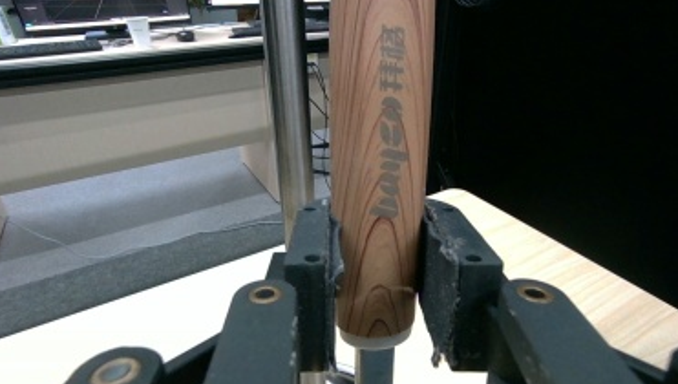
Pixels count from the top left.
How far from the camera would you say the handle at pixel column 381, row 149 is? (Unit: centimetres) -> 8.9 centimetres or so.
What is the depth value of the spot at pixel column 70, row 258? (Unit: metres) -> About 1.472 metres from the camera.
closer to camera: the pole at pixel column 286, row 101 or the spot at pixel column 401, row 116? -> The spot at pixel column 401, row 116 sits closer.
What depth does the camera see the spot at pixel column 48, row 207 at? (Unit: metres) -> It's 1.778 metres away.
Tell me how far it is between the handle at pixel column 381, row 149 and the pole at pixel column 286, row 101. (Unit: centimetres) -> approx 10.3 centimetres
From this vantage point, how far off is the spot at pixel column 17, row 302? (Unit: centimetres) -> It's about 127.5 centimetres away.
